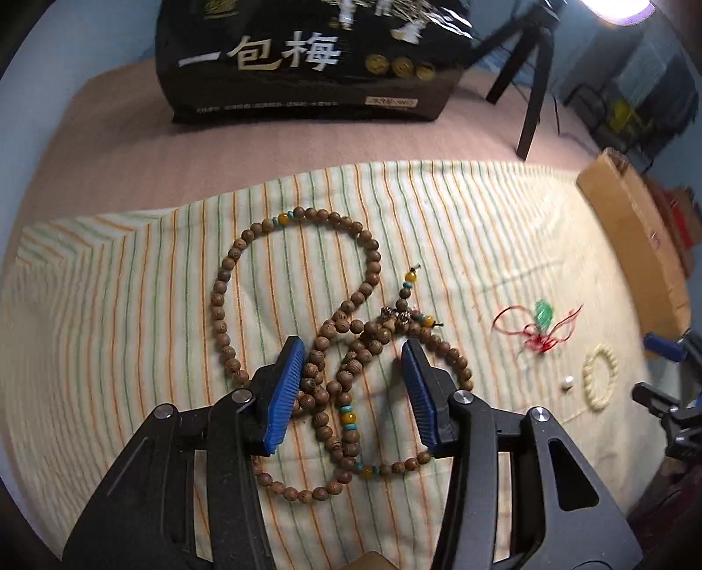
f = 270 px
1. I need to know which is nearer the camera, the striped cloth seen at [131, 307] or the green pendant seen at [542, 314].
The striped cloth.
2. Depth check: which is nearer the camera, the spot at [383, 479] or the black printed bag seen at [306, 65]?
The spot at [383, 479].
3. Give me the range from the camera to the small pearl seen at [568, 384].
About 5.3 inches.
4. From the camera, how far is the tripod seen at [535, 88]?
About 6.9 inches.
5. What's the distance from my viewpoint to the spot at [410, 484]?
About 4.0 inches.
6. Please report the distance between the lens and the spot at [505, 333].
About 5.6 inches.
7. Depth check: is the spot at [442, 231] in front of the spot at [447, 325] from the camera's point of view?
No.
